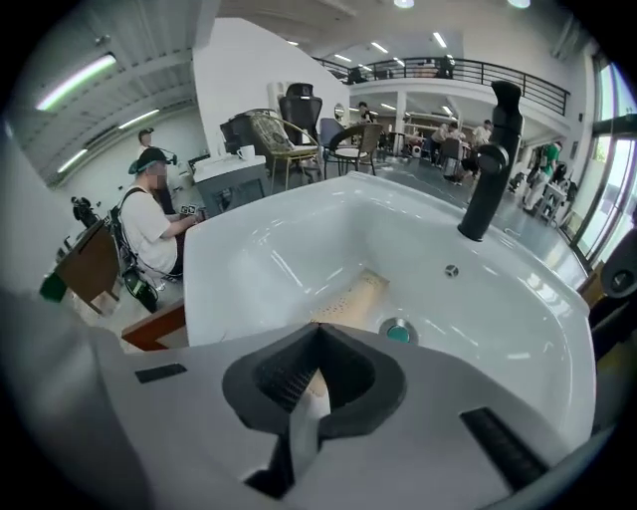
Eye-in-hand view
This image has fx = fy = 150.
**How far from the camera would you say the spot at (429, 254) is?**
0.196 meters

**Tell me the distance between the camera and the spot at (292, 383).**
0.074 meters

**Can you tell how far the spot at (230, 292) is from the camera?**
0.125 meters

